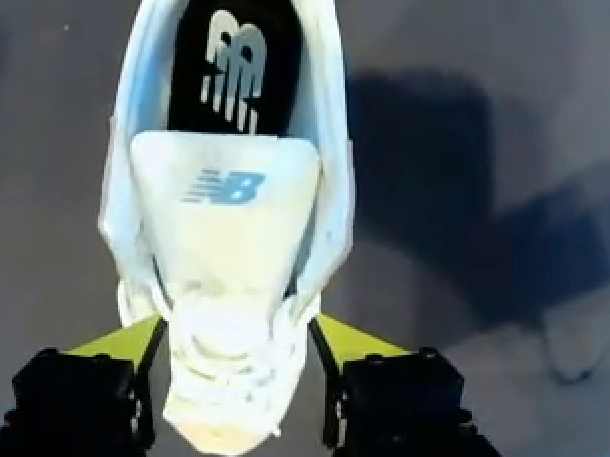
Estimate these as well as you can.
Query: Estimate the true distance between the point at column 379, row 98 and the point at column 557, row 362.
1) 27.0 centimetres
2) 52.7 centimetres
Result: 1)
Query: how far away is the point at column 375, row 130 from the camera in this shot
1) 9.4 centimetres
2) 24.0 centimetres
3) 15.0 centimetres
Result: 2)
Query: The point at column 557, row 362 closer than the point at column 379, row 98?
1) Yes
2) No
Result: 2)
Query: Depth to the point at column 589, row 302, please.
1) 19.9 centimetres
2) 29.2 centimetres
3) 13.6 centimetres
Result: 2)
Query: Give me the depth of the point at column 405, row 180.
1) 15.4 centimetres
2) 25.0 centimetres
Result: 2)
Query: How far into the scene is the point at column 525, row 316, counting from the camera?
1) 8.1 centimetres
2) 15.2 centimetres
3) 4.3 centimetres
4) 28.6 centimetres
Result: 4)
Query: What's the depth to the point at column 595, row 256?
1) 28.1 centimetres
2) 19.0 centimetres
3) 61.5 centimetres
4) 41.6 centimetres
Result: 1)
